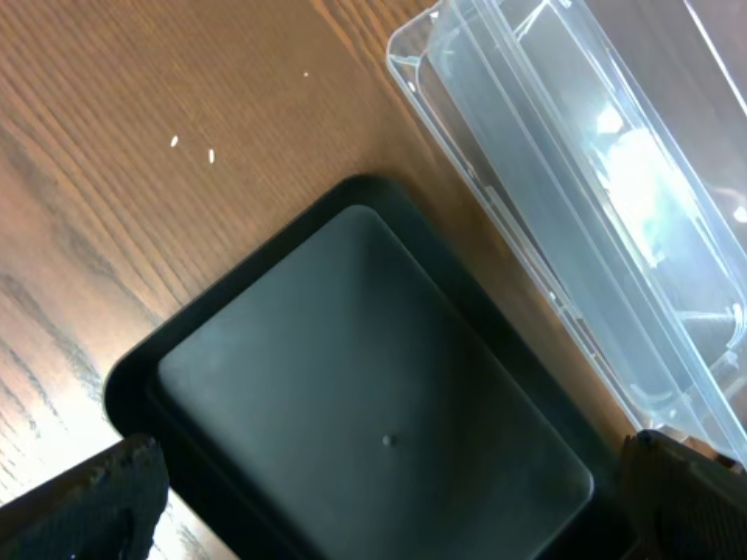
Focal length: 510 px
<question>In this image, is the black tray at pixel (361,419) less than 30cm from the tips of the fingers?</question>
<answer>yes</answer>
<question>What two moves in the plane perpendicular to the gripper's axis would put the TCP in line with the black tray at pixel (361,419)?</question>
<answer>1.7cm left, then 13.5cm down</answer>
